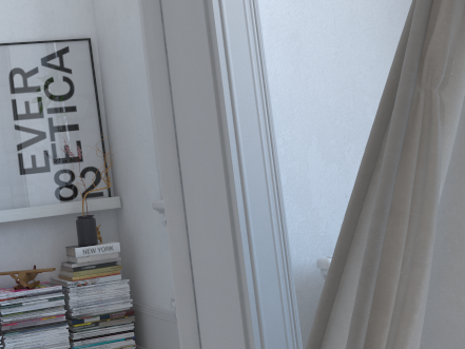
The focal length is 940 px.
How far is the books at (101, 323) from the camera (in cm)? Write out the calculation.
Edge pixels: (69, 325), (134, 319)
Real size ≈ 31.6 cm
Size in pixels = √((134 - 69)² + (325 - 319)²) = 65 px
Distance from the camera = focal length · real size / size in pixels = 940 · 31.6 / 65 = 457.0 cm
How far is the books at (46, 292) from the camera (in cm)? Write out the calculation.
Edge pixels: (24, 291), (63, 291)
Real size ≈ 18.4 cm
Size in pixels = 63 - 24 = 39 px
Distance from the camera = focal length · real size / size in pixels = 940 · 18.4 / 39 = 443.5 cm
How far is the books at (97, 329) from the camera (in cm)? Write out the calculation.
Edge pixels: (69, 331), (134, 323)
Real size ≈ 31.5 cm
Size in pixels = √((134 - 69)² + (331 - 323)²) = 65 px
Distance from the camera = focal length · real size / size in pixels = 940 · 31.5 / 65 = 455.5 cm
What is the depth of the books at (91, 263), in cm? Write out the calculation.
Edge pixels: (62, 267), (120, 259)
Real size ≈ 28.6 cm
Size in pixels = √((120 - 62)² + (267 - 259)²) = 59 px
Distance from the camera = focal length · real size / size in pixels = 940 · 28.6 / 59 = 455.7 cm
